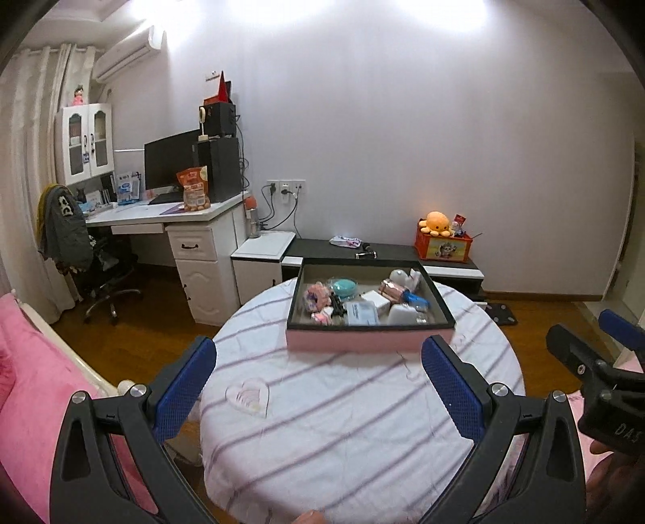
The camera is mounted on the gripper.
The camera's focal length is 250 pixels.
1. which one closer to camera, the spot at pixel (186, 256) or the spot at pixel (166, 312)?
the spot at pixel (186, 256)
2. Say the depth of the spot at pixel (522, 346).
about 1.15 meters
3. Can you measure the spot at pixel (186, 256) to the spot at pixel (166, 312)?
about 0.60 meters
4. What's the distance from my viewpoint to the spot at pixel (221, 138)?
about 1.18 meters
